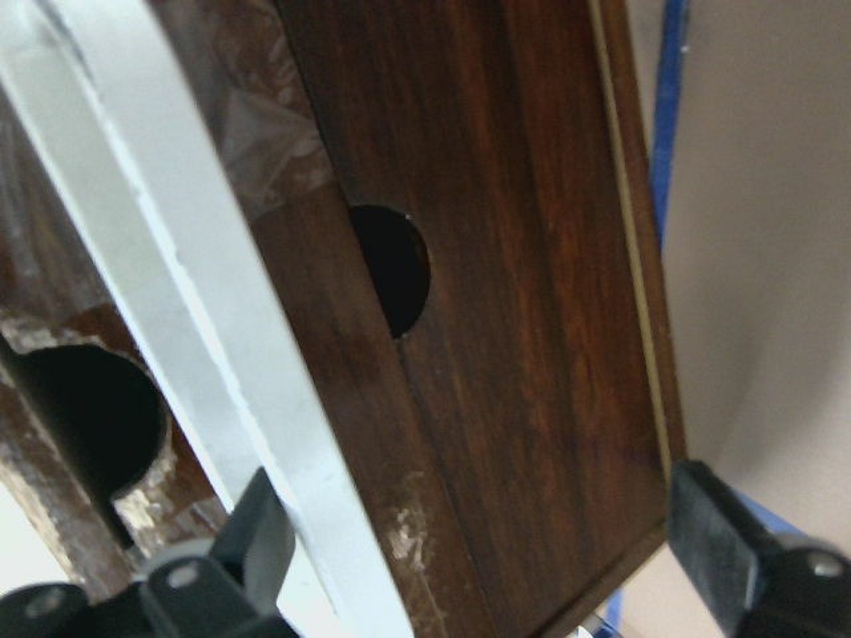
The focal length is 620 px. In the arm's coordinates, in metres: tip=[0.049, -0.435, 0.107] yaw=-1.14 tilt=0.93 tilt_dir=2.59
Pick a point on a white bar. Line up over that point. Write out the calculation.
White bar: at (96, 87)
Spot straight below the gripper: (481, 467)
Error right in the picture ≈ -0.042 m
Error up in the picture ≈ 0.098 m
Picture right, in the arm's axes = (cos(yaw), sin(yaw)) = (cos(-1.14), sin(-1.14)) = (0.418, -0.909)
Picture up, in the arm's axes = (-sin(yaw), cos(yaw)) = (0.909, 0.418)
Move = error right × picture right + error up × picture up = -0.042 × (0.418, -0.909) + 0.098 × (0.909, 0.418) = (0.072, 0.079) m
Goal = tip + move = (0.049, -0.435) + (0.072, 0.079) = (0.121, -0.356) m
Length of the move = √(0.072² + 0.079²) = 0.107 m
Lined up before moving (within 0.02 m)? 0.107 ≥ 0.02, so no
